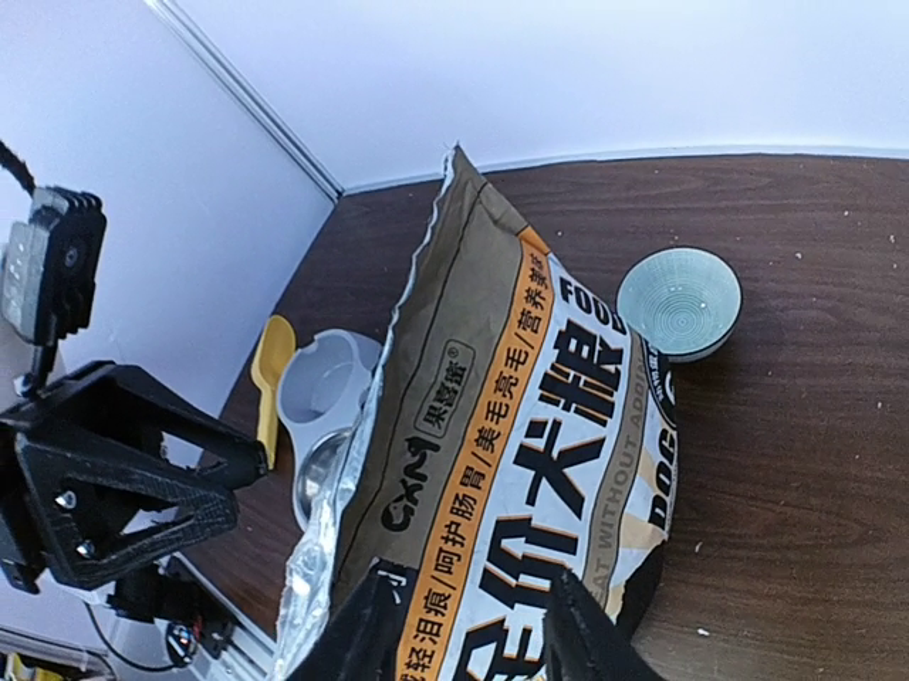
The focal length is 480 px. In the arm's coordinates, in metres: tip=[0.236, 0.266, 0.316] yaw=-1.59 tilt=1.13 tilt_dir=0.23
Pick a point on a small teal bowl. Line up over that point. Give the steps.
Small teal bowl: at (679, 297)
Spot straight below the gripper: (656, 620)
Error right in the image ≈ 0.080 m
Error up in the image ≈ 0.267 m
Image right, in the arm's axes = (cos(yaw), sin(yaw)) = (cos(-1.59), sin(-1.59)) = (-0.019, -1.000)
Image up, in the arm's axes = (-sin(yaw), cos(yaw)) = (1.000, -0.019)
Move = error right × image right + error up × image up = 0.080 × (-0.019, -1.000) + 0.267 × (1.000, -0.019) = (0.265, -0.085) m
Target = tip + move = (0.236, 0.266) + (0.265, -0.085) = (0.501, 0.181) m
Distance to move = √(0.265² + (-0.085)²) = 0.278 m
Lined up before the move (within 0.02 m)? 0.278 ≥ 0.02, so no
